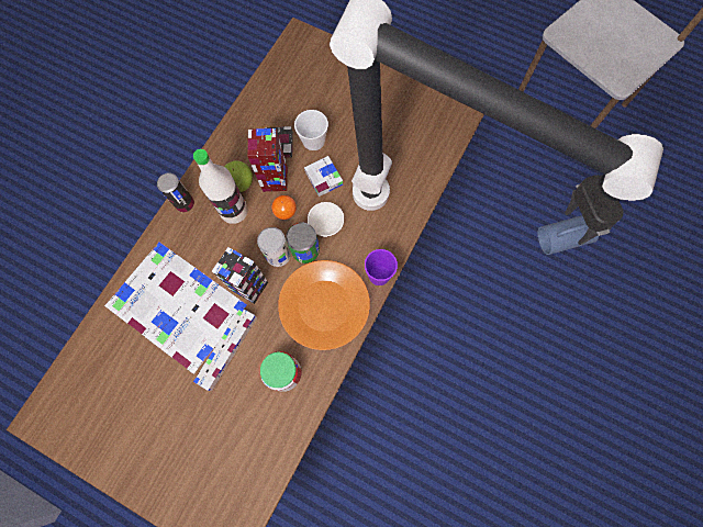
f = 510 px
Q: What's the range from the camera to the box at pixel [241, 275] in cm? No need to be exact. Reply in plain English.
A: About 111 cm from the camera.
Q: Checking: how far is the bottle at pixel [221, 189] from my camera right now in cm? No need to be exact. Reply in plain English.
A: About 117 cm.
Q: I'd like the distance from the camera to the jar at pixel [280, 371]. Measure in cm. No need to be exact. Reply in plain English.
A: Around 114 cm.
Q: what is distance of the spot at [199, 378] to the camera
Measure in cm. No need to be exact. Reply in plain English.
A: Depth: 120 cm.
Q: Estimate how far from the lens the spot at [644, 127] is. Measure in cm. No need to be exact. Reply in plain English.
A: Somewhere near 248 cm.
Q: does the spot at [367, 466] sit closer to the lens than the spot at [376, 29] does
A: no
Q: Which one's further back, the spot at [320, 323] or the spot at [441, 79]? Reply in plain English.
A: The spot at [320, 323] is farther.
